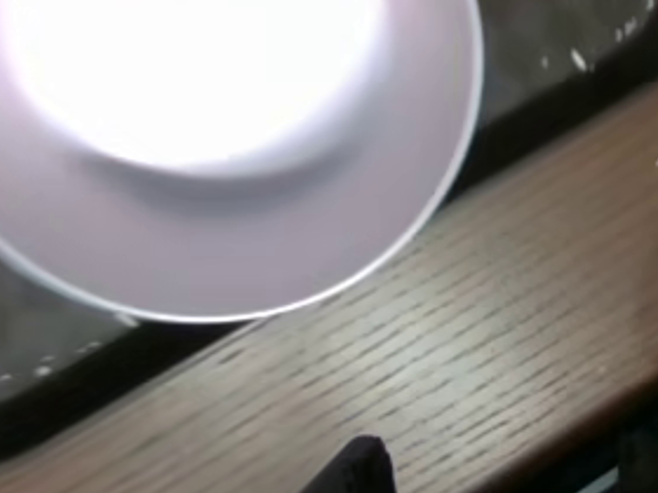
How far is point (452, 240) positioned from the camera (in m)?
0.244

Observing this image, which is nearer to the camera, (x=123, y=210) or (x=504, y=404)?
(x=123, y=210)

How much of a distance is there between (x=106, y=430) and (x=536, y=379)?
0.139m

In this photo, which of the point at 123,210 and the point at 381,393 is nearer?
the point at 123,210

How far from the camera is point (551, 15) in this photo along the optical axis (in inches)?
8.68

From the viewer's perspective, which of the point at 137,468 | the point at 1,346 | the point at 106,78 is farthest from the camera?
the point at 137,468

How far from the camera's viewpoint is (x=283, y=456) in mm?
261

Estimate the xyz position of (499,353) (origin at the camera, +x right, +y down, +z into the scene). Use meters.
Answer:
(0.059, 0.037, 0.260)

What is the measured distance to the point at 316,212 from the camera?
0.693 ft

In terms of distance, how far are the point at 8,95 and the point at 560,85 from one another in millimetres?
150

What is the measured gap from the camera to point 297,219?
212mm

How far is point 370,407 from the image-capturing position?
25.9cm

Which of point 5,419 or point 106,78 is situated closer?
point 106,78

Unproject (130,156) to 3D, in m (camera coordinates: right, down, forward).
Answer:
(-0.049, -0.024, 0.210)

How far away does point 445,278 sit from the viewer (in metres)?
0.248

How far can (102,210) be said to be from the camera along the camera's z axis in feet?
0.695

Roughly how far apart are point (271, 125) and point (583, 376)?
0.145 meters

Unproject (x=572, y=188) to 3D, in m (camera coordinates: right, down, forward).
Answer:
(0.080, -0.019, 0.243)

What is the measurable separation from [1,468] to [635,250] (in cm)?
20.5

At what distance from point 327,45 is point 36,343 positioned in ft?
0.380

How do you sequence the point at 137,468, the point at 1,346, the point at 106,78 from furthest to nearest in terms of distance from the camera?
1. the point at 137,468
2. the point at 1,346
3. the point at 106,78

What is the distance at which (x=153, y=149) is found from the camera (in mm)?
210

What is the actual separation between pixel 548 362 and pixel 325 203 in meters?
0.108
